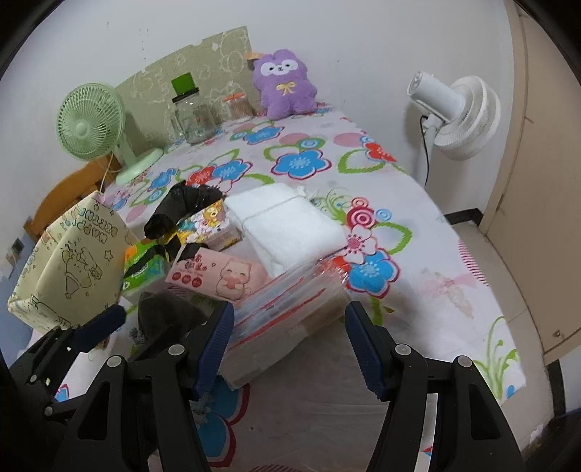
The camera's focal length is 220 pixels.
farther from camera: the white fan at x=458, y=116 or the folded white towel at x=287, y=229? white fan
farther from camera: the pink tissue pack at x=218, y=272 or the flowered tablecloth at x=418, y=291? pink tissue pack
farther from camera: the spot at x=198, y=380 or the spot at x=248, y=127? spot at x=248, y=127
